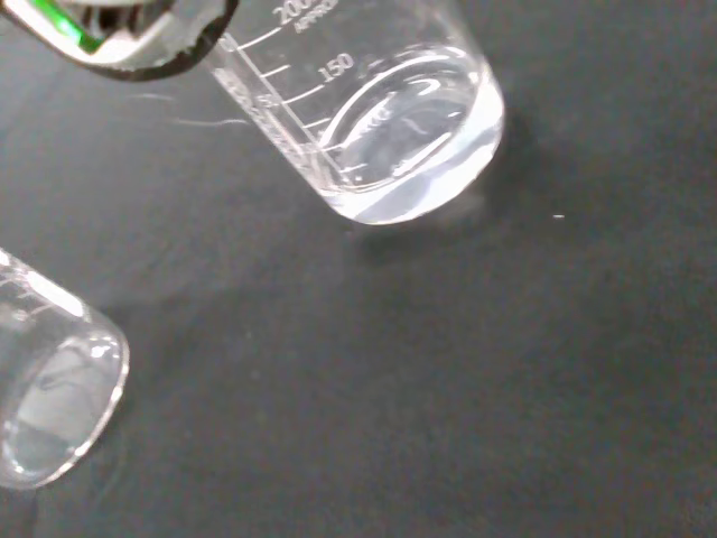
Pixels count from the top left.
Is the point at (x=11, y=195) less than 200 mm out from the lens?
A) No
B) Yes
A)
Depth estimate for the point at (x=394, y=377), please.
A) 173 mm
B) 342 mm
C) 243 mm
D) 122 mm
A)
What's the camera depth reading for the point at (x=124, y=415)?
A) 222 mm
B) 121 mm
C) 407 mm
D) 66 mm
A)
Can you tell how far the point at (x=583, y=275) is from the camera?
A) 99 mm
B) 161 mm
B)
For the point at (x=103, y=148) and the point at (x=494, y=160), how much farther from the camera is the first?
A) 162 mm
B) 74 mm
A)
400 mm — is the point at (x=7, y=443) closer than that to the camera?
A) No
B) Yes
B)
